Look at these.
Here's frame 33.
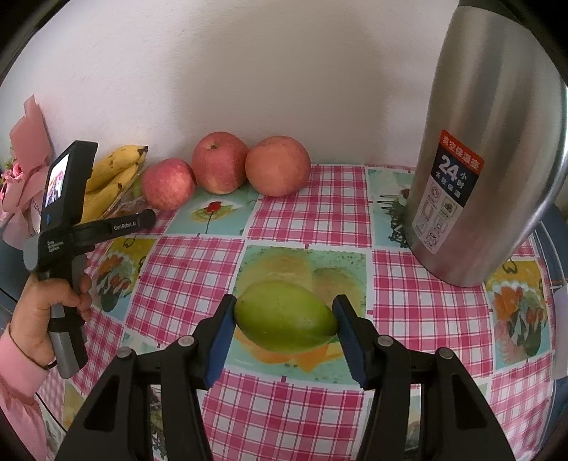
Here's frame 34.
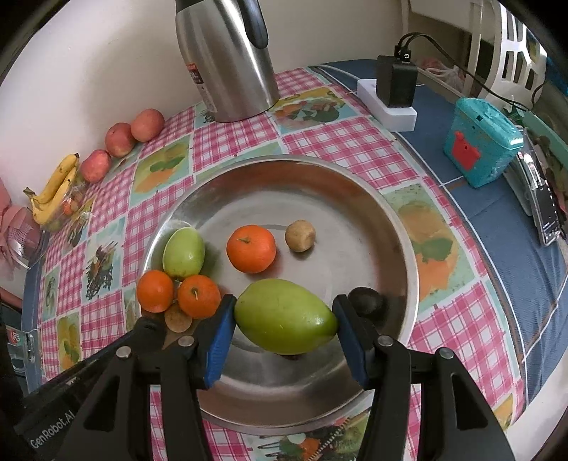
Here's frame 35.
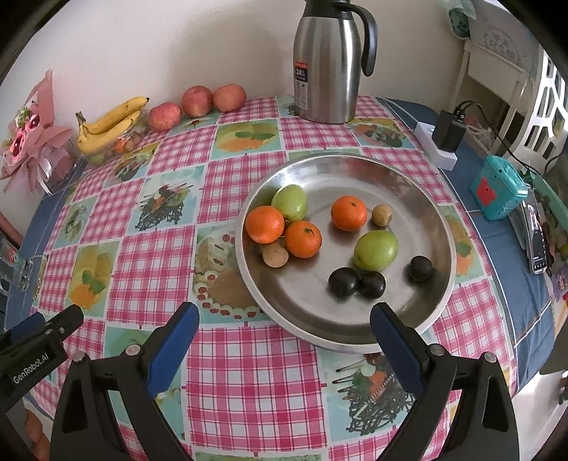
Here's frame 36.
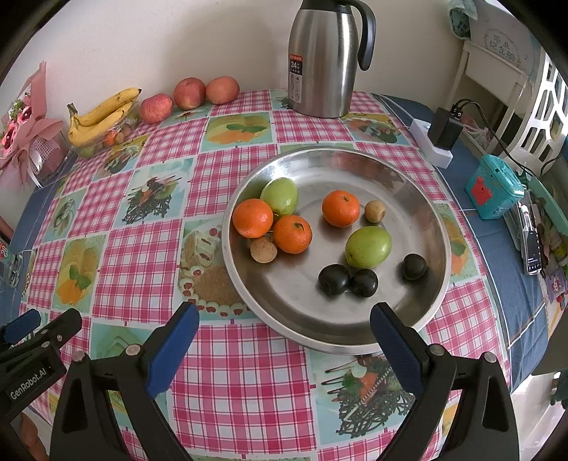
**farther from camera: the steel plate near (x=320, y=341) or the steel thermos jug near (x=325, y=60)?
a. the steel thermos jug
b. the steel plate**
a

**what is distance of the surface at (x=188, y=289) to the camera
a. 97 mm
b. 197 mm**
b

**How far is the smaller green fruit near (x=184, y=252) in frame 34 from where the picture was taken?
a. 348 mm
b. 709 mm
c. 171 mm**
c

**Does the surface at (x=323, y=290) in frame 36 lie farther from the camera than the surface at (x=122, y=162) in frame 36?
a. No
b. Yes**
a

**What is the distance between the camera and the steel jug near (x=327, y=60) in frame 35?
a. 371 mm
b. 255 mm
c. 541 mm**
b

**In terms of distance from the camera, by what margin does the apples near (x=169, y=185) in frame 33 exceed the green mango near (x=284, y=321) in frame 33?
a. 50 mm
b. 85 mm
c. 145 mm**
c

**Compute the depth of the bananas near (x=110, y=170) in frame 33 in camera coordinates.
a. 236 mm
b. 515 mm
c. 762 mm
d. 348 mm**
a

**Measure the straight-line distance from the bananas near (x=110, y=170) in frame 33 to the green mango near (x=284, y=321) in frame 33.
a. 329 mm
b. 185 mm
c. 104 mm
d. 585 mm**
a

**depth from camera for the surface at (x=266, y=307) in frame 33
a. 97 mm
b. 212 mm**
a

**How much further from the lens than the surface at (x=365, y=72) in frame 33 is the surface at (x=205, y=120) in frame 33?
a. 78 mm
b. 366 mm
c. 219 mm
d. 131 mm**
a

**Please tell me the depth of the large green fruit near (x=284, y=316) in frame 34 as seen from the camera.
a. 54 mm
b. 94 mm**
b

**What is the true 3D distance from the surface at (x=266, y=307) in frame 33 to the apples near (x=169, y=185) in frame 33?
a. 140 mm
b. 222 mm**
b

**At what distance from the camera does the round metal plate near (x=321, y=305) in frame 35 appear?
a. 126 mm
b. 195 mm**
b

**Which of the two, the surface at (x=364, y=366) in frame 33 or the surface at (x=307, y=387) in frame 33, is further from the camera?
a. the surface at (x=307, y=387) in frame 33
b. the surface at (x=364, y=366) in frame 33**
a

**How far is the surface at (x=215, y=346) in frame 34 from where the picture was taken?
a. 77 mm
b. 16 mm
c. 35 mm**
a

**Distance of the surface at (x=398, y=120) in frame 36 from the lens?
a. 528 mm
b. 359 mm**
b

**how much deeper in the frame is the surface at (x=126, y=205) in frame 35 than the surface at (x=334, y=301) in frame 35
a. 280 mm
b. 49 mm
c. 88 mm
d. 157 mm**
c

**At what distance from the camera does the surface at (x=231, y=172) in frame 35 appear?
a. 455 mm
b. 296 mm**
b

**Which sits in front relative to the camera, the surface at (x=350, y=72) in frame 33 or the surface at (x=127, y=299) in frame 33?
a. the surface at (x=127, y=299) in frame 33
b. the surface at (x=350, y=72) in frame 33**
b

